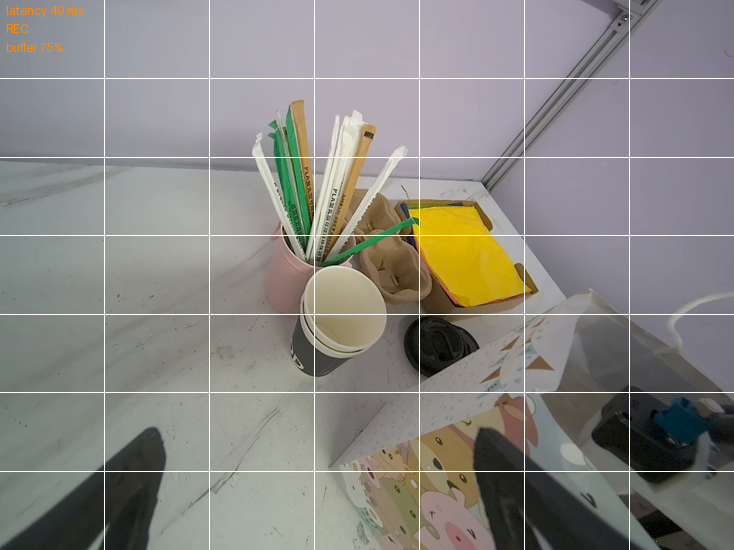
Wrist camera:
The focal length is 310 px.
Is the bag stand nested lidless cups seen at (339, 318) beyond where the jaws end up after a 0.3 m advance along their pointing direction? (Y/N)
N.
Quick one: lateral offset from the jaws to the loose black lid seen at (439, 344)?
0.166 m to the right.
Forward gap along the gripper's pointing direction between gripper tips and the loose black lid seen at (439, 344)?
0.290 m.
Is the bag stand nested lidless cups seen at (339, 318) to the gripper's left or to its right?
Right.
